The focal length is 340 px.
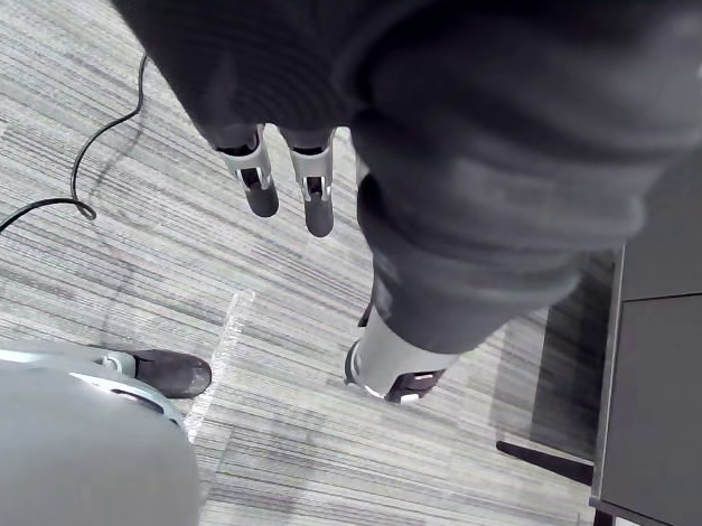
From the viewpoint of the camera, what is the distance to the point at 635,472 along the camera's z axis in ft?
1.79

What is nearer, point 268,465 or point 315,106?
point 315,106

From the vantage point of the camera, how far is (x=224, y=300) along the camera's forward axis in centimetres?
61.8

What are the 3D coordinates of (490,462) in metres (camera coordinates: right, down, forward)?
(0.322, 0.460, 0.757)

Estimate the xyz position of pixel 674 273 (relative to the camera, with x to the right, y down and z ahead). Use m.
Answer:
(0.606, 0.020, 0.615)

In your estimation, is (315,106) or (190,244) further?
(190,244)

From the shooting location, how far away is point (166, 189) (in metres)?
0.61

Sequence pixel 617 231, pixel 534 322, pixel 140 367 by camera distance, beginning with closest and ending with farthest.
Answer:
pixel 617 231 < pixel 140 367 < pixel 534 322

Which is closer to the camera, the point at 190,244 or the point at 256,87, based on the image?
the point at 256,87

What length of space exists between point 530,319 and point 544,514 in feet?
1.55

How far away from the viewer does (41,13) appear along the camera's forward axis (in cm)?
58.4

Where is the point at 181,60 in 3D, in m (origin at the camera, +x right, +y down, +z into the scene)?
(-0.033, -0.039, 0.068)

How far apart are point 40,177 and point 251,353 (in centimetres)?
44.0

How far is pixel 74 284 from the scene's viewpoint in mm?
540

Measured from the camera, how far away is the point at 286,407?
1.999 feet

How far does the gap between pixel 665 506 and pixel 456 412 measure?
0.36 m

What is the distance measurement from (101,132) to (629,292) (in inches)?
41.36

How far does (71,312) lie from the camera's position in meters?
0.53

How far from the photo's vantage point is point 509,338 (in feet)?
2.70

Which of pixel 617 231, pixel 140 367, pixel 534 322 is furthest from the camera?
pixel 534 322

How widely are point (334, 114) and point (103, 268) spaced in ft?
2.05

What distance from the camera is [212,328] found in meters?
0.61

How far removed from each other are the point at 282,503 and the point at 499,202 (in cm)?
69.4
